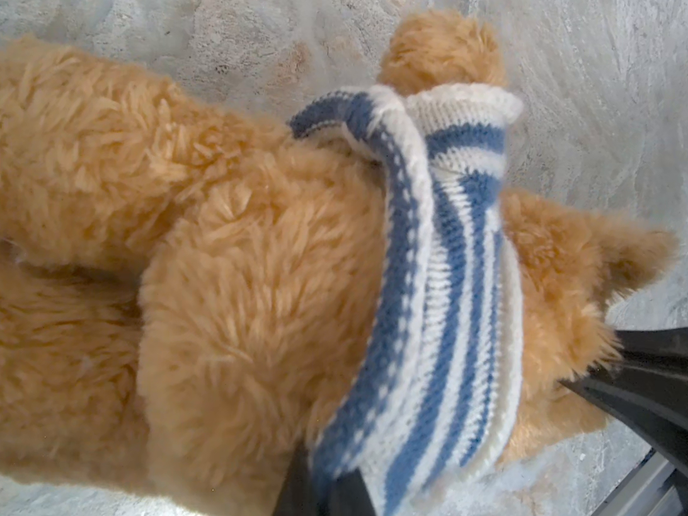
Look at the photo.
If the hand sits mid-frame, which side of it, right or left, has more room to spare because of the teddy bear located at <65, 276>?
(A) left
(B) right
B
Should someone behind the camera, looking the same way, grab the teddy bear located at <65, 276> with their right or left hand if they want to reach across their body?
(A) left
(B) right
B
